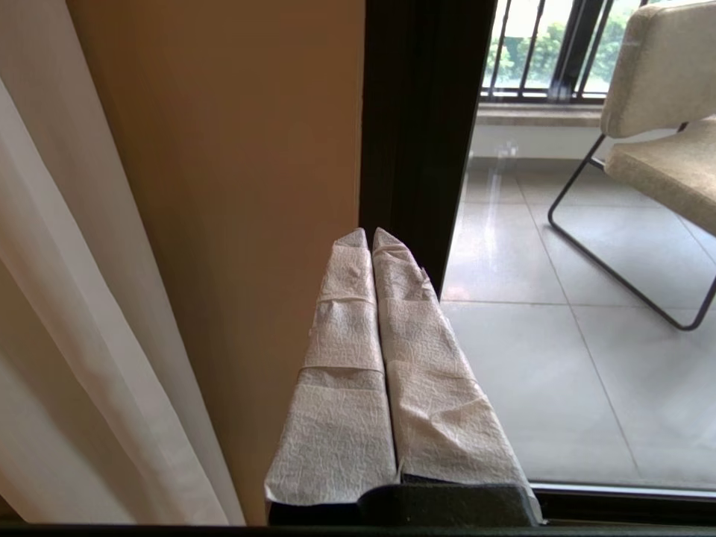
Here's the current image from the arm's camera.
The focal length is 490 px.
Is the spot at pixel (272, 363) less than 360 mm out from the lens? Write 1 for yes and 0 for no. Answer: 0
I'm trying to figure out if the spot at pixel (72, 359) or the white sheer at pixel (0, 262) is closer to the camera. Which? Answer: The white sheer at pixel (0, 262).
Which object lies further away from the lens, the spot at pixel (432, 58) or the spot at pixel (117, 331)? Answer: The spot at pixel (432, 58).
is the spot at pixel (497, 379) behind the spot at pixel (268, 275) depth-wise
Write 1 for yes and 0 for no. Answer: 1
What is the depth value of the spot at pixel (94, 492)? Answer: 421 mm.
